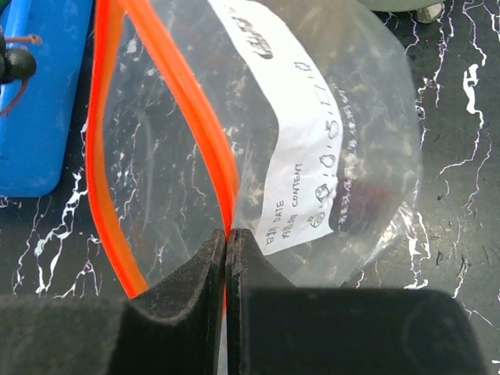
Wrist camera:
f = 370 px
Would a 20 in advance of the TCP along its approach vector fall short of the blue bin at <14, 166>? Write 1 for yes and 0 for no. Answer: 0
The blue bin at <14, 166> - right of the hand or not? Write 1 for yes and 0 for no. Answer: 0
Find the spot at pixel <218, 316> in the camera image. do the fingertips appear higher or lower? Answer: higher
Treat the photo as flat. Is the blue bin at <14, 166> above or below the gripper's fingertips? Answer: above
